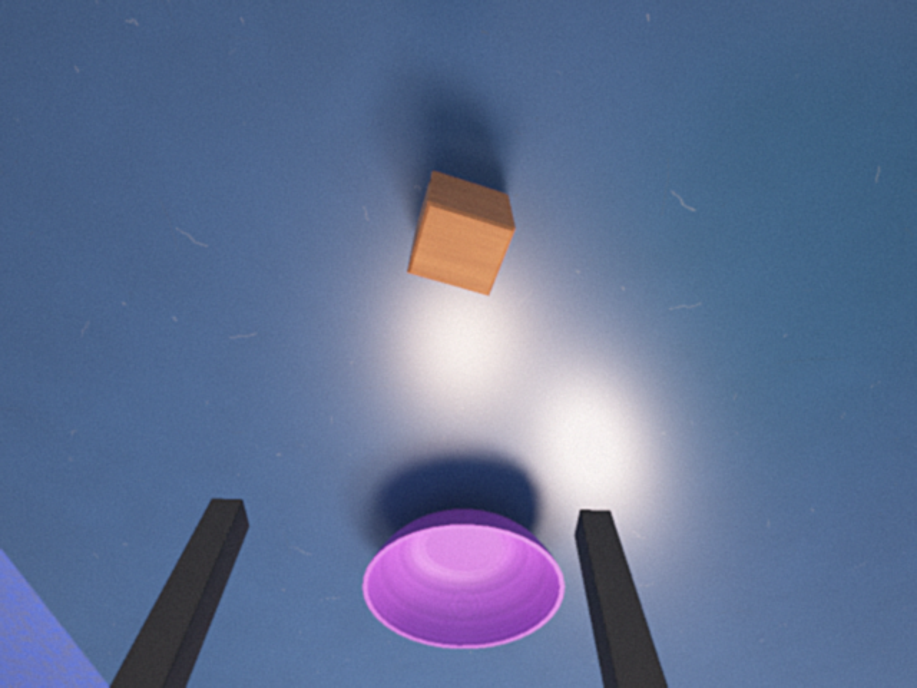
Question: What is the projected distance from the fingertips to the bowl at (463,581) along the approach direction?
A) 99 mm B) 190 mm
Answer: B

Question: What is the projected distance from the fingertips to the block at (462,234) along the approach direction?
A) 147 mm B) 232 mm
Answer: A

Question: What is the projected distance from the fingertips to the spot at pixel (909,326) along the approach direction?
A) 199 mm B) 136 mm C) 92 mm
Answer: A

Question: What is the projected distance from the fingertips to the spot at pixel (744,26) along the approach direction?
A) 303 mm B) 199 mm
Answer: B

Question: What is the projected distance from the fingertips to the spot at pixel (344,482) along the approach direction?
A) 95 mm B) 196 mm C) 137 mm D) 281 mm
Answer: B

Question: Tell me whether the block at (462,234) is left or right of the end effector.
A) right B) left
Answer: A

